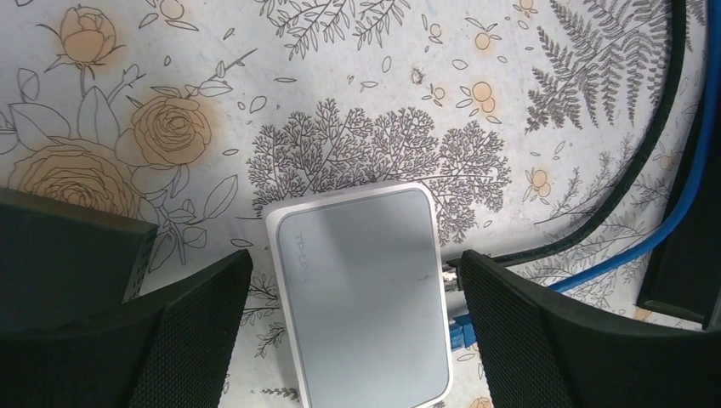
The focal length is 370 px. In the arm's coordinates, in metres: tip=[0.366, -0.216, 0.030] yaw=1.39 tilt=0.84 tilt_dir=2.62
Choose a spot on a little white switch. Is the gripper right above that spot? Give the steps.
Little white switch: at (357, 289)
Where the gripper would land: (356, 253)
Gap right in the image ~ -0.001 m
Gap up in the image ~ -0.013 m
Image right, in the arm's axes = (cos(yaw), sin(yaw)) = (cos(1.39), sin(1.39)) = (0.180, 0.984)
Image up, in the arm's axes = (-sin(yaw), cos(yaw)) = (-0.984, 0.180)
Move = gap right * image right + gap up * image up = -0.001 * (0.180, 0.984) + (-0.013) * (-0.984, 0.180) = (0.013, -0.003) m
Target = tip + move = (0.366, -0.216) + (0.013, -0.003) = (0.379, -0.219) m
Distance to move = sqrt(0.013**2 + (-0.003)**2) = 0.013 m
Lined up (within 0.02 m)? 0.013 < 0.02, so yes
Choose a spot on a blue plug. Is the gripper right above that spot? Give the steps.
Blue plug: at (463, 327)
Where the gripper would land: (356, 253)
Gap right in the image ~ 0.057 m
Gap up in the image ~ -0.041 m
Image right, in the arm's axes = (cos(yaw), sin(yaw)) = (cos(1.39), sin(1.39)) = (0.180, 0.984)
Image up, in the arm's axes = (-sin(yaw), cos(yaw)) = (-0.984, 0.180)
Move = gap right * image right + gap up * image up = 0.057 * (0.180, 0.984) + (-0.041) * (-0.984, 0.180) = (0.051, 0.049) m
Target = tip + move = (0.366, -0.216) + (0.051, 0.049) = (0.417, -0.167) m
Distance to move = sqrt(0.051**2 + 0.049**2) = 0.071 m
Lined up (within 0.02 m)? 0.071 >= 0.02, so no
